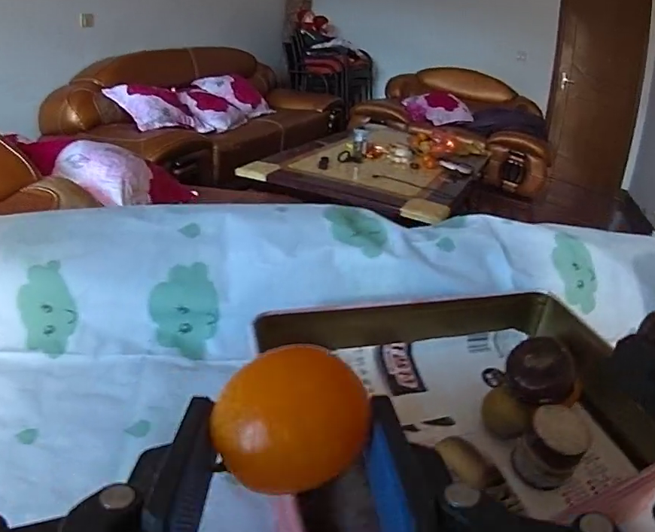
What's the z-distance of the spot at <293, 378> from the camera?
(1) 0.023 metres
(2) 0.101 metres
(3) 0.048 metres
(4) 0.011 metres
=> (2) 0.101 metres
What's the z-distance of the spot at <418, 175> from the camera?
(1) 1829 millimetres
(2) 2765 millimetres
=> (1) 1829 millimetres
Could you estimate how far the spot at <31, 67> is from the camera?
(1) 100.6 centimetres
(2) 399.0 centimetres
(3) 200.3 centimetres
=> (3) 200.3 centimetres
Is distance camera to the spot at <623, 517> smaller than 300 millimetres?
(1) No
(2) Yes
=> (2) Yes
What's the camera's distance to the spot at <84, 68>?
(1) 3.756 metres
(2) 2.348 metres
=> (2) 2.348 metres
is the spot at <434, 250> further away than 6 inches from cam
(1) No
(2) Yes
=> (2) Yes
